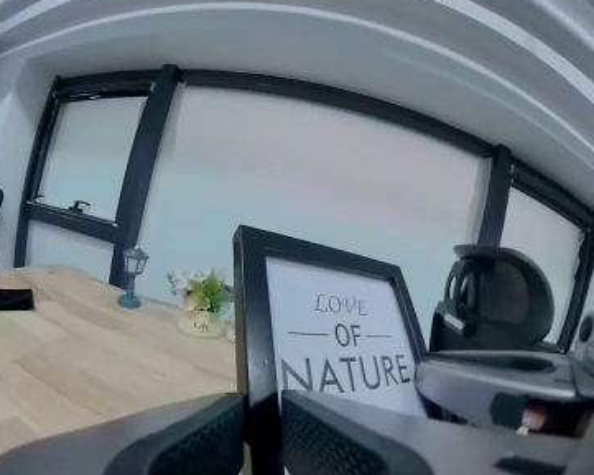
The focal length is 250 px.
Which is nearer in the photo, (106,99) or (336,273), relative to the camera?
(336,273)

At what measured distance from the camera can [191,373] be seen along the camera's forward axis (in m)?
0.421

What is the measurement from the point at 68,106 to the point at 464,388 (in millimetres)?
2076

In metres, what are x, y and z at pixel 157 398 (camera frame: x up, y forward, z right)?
(-0.266, 0.316, -0.227)

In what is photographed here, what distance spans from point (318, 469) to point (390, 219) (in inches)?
44.05

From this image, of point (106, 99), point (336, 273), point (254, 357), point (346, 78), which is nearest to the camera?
point (254, 357)

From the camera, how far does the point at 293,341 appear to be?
0.127m

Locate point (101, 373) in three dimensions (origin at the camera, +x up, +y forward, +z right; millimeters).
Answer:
(-237, 313, -342)

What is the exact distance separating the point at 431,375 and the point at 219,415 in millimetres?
143

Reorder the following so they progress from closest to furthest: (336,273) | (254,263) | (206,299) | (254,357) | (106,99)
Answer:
(254,357), (254,263), (336,273), (206,299), (106,99)

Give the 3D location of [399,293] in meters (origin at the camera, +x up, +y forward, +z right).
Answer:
(-0.042, 0.186, 0.080)

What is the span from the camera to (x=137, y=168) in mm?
1043

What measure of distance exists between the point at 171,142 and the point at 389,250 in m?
1.158

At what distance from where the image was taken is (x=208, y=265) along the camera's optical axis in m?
1.097

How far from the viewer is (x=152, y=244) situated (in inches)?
43.36

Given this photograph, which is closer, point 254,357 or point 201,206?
point 254,357

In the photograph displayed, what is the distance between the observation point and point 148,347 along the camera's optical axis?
1.498 ft

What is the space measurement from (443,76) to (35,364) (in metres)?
1.410

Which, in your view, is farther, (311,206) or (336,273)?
(311,206)

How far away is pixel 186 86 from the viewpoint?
3.682 ft

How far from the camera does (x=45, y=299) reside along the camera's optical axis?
45.5 centimetres

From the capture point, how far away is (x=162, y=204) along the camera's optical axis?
1.107 meters

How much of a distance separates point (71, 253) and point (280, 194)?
49.19 inches
